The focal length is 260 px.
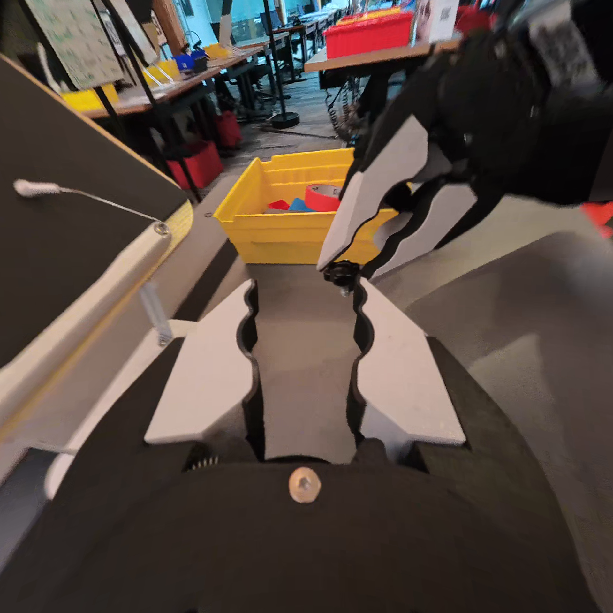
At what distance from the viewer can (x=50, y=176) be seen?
20.4 centimetres

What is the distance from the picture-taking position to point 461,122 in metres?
0.14

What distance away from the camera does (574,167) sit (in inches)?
8.38

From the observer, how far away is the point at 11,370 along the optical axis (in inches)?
5.52

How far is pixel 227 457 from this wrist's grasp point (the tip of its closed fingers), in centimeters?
10.8

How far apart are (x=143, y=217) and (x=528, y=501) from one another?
11.35 inches

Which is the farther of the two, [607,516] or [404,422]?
[607,516]

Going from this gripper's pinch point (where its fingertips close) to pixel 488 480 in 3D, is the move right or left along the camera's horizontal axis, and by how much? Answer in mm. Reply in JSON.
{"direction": "right", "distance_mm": 37}

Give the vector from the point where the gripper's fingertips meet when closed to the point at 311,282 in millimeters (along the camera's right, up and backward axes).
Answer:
(7, 22, -253)

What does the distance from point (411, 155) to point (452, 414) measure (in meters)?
0.15

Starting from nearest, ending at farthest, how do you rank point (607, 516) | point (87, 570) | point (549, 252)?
point (87, 570), point (607, 516), point (549, 252)

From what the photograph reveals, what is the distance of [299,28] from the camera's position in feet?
12.91

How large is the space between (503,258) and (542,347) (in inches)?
5.87

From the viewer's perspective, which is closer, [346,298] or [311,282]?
[346,298]

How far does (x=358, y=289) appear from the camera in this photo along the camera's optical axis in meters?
0.12

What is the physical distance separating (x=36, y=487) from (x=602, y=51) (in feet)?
1.75

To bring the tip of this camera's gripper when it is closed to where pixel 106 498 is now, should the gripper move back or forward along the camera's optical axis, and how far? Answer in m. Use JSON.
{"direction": "back", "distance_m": 0.101}

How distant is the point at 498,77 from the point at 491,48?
0.047 feet

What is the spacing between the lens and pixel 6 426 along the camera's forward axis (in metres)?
0.14

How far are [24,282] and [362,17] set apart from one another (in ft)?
7.51

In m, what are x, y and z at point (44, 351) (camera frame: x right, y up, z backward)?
(-0.153, -0.026, -0.150)

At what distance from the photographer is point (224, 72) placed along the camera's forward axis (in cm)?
269.4

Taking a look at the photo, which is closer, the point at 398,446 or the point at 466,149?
the point at 398,446

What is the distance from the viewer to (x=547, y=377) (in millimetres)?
262

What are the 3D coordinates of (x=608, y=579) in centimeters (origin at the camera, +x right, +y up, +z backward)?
(20.4, -18.5, -17.4)

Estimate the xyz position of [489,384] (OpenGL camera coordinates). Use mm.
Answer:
(189, -80, -266)

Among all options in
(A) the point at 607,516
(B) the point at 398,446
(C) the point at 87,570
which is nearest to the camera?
(C) the point at 87,570
